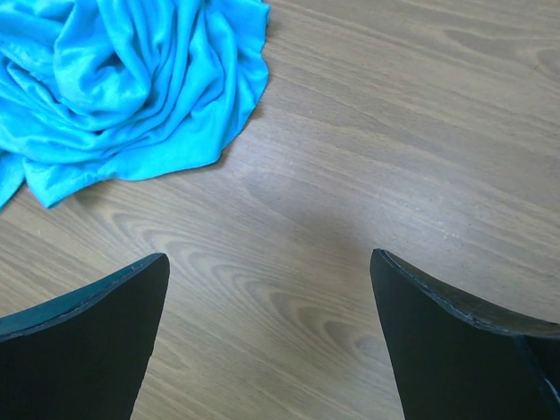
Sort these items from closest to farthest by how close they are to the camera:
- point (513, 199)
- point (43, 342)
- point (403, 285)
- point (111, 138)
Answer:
point (43, 342) < point (403, 285) < point (513, 199) < point (111, 138)

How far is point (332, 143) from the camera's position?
24.3 centimetres

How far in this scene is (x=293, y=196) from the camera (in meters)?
0.246

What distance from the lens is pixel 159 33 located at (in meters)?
0.229

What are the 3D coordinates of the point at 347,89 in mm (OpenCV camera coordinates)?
(46, -83, 243)

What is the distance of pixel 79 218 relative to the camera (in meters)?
0.278

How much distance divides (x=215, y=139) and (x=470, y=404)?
21.4cm

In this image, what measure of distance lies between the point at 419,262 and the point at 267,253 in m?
0.101

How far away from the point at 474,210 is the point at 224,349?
19.3cm

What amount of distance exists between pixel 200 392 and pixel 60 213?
0.178 m

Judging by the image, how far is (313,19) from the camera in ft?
0.819

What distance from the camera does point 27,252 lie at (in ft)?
0.940

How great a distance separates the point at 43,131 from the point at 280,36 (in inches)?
7.21

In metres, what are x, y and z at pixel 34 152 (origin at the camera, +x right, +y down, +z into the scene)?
(-0.175, -0.041, 0.250)

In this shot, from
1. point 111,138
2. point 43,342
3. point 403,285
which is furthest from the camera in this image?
point 111,138

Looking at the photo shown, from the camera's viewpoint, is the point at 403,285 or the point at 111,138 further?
the point at 111,138

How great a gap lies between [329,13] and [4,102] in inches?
9.60

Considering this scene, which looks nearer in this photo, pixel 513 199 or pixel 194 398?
pixel 513 199

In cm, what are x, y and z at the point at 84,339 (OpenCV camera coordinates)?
(-4.9, 3.2, 8.7)

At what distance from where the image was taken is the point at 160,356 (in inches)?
10.21

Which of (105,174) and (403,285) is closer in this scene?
(403,285)

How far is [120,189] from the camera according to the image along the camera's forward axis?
0.272 meters

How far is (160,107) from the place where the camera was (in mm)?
248
